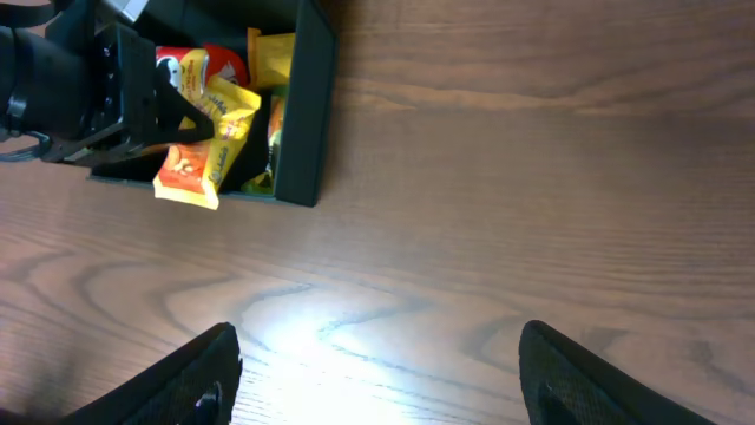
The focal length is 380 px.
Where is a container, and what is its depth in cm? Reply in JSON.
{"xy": [195, 23], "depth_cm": 38.8}
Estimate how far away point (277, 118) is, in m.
0.366
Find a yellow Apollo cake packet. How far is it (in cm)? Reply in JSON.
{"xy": [197, 163], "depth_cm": 31.2}
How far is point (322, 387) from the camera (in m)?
0.363
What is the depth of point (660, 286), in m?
0.307
